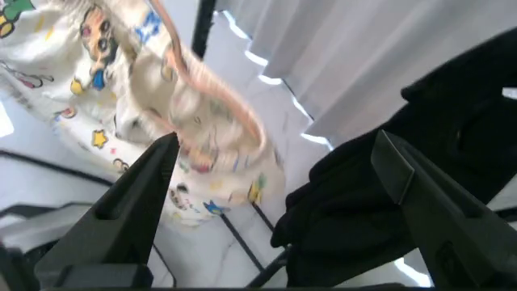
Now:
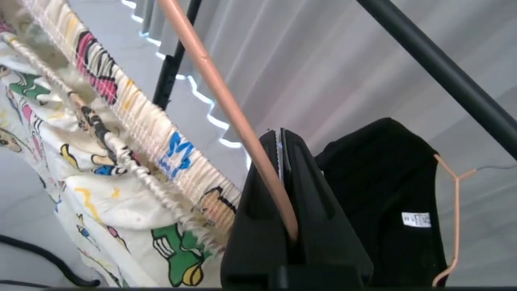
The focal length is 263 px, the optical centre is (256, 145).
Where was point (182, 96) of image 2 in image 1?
[218, 33]
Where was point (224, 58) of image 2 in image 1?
out of view
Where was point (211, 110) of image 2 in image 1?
[250, 46]
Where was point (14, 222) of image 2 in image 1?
[86, 160]
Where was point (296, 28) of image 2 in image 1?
out of view
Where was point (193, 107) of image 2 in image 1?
[231, 44]
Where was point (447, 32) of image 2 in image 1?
out of view
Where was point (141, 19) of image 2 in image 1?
out of view
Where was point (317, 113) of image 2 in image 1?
[371, 33]
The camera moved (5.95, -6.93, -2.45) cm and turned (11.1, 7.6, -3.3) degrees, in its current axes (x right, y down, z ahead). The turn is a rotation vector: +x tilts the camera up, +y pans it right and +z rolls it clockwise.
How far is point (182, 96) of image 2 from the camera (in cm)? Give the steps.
Match in image 1: (218, 33)
Lens distortion: small
Corrected for the turn = (218, 33) rotated by (-11.1, -7.6, 3.3) degrees = (190, 84)
Disparity in y = 84 - 96 = -12 px
Pixels from centre = 84 - 145 = -61 px
Depth = (focal length · move down - pixels from centre · move ahead) / disparity = (263 · (-6.93) - (-61) · (-2.45)) / (-12) = (-1822.59 - 149.45) / (-12) = -1972.04 / (-12) = 164.3 cm
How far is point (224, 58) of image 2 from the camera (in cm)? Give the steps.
Match in image 1: out of view, so can't triangulate
Depth ≈ 149.7 cm
